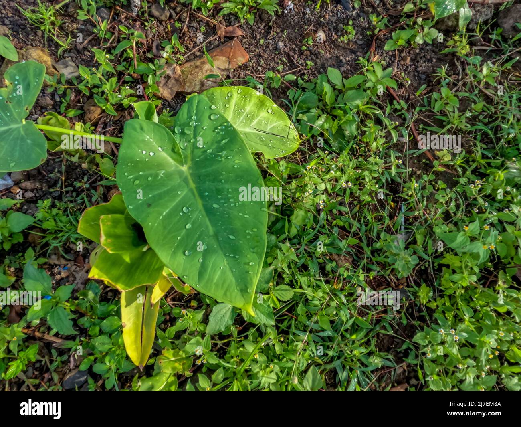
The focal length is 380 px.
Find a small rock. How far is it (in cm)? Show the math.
Position in the image: (37, 57)
Opposite edges: (22, 49), (57, 73)
Size in pixels = √((57 - 22)² + (73 - 49)²) = 42 px
Physical size ≈ 6.9 cm
Depth = focal length × physical size / size in pixels = 380 × 6.9 / 42 = 62.4 cm
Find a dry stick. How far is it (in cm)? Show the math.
Position in the image: (416, 132)
Opposite edges: (386, 86), (453, 173)
Size in pixels = √((453 - 386)² + (173 - 86)²) = 110 px
Physical size ≈ 18.2 cm
Depth = focal length × physical size / size in pixels = 380 × 18.2 / 110 = 62.9 cm
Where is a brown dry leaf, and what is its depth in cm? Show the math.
Position in the image: (201, 69)
Opposite edges: (159, 90), (244, 50)
Size in pixels = √((244 - 159)² + (90 - 50)²) = 94 px
Physical size ≈ 15.7 cm
Depth = focal length × physical size / size in pixels = 380 × 15.7 / 94 = 63.5 cm
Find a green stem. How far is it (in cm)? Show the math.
Position in the image: (77, 132)
Opposite edges: (34, 125), (122, 140)
Size in pixels = √((122 - 34)² + (140 - 125)²) = 89 px
Physical size ≈ 11.7 cm
Depth = focal length × physical size / size in pixels = 380 × 11.7 / 89 = 50.0 cm
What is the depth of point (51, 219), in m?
0.579
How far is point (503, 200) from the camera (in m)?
0.582
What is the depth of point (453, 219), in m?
0.592
